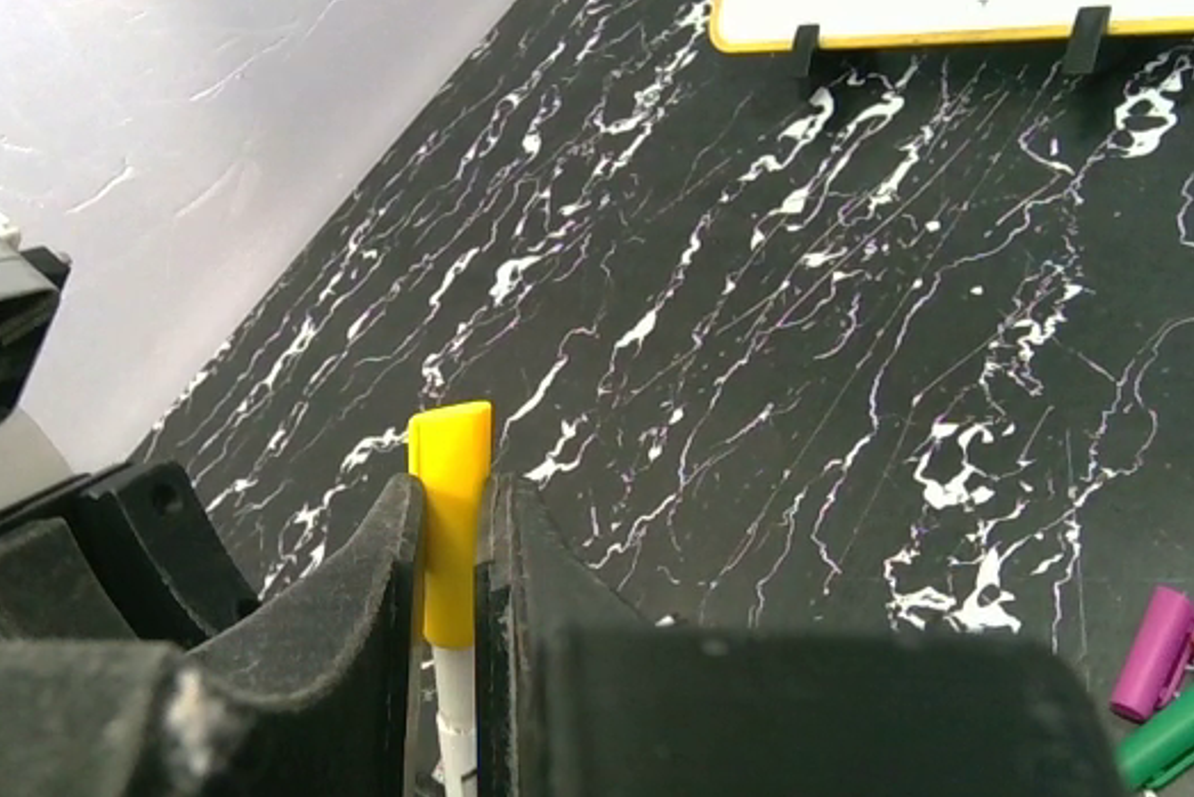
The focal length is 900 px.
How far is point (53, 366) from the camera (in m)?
0.706
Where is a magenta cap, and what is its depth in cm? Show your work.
Position in the image: (1156, 665)
Opposite edges: (1134, 718), (1183, 595)
Span in pixels = sqrt((1183 - 1134)**2 + (718 - 595)**2) = 132 px
Physical span ~ 4.2 cm
Distance from the camera = focal length * physical span / span in pixels = 900 * 4.2 / 132 = 28.6 cm
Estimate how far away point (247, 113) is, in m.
0.742
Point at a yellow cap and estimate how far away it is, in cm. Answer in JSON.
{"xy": [450, 439], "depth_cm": 14.1}
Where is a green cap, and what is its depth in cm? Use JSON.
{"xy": [1190, 725], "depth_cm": 26.1}
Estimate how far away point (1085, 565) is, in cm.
31.0
